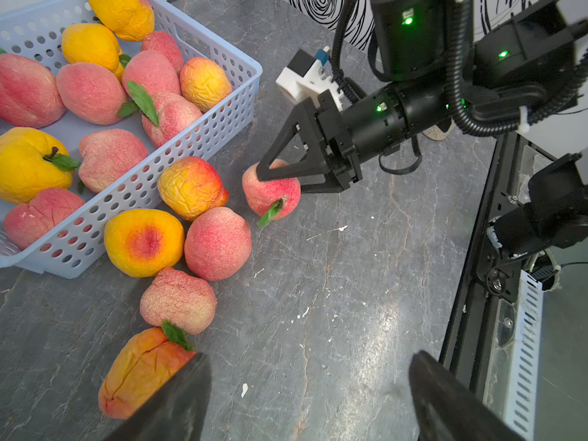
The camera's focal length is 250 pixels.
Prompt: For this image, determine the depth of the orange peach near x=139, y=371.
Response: It's roughly 0.210 m from the lens.

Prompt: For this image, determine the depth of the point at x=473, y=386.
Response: It's roughly 0.296 m from the lens.

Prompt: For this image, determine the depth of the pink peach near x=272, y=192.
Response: It's roughly 0.277 m from the lens.

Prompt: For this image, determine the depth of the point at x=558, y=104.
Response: It's roughly 0.184 m from the lens.

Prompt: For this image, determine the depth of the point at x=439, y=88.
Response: It's roughly 0.219 m from the lens.

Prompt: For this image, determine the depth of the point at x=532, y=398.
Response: It's roughly 0.299 m from the lens.

